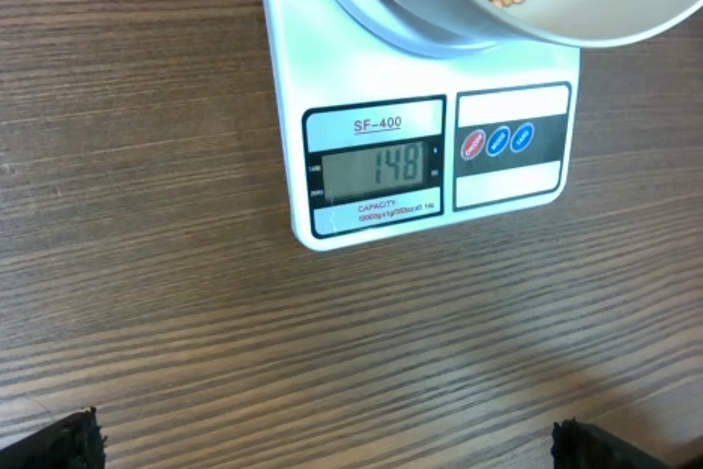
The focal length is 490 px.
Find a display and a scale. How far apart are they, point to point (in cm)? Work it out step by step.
Display: pixel (364, 172), depth: about 21.2 cm
Scale: pixel (427, 111), depth: about 21.3 cm
Gap in the image plane: about 3.8 cm
Depth gap = 21.3 - 21.2 = 0.1 cm
Distance = sqrt(gap in the image plane^2 + depth gap^2) = sqrt(3.8^2 + 0.1^2) = 3.8 cm
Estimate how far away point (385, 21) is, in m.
0.18
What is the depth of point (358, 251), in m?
0.24
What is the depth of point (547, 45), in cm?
22.6
